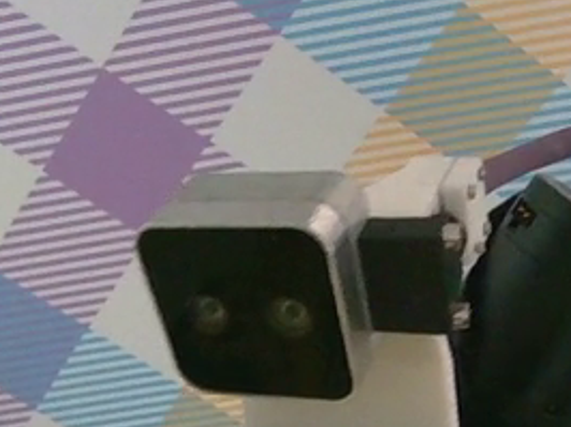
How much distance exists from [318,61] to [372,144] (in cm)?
6.8

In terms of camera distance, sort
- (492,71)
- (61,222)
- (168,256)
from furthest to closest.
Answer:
(61,222), (492,71), (168,256)

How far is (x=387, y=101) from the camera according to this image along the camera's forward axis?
598 millimetres

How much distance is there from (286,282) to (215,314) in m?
0.018

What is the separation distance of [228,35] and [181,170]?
0.100 meters

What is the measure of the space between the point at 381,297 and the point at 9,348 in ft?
1.835

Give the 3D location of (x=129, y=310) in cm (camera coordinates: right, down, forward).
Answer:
(-11.9, 7.5, 64.8)

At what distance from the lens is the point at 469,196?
0.176 m

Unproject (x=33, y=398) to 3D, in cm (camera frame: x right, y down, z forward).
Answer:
(-20.2, 14.8, 67.1)

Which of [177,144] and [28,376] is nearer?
[177,144]

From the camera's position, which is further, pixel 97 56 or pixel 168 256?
pixel 97 56

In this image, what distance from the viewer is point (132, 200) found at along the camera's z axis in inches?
24.67

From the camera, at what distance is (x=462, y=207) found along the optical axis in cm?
17.2

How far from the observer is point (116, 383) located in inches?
26.16

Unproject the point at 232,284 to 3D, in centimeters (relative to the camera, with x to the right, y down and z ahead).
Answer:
(-1.0, 1.4, 16.2)

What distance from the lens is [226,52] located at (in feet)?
1.956

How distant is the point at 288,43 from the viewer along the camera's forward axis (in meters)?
0.592

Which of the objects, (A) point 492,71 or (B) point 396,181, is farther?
(A) point 492,71

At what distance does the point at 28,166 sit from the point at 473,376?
46.6 cm

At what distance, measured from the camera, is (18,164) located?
0.624 m

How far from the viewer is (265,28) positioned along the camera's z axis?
59.0 cm

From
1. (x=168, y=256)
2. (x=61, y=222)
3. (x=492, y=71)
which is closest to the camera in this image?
(x=168, y=256)
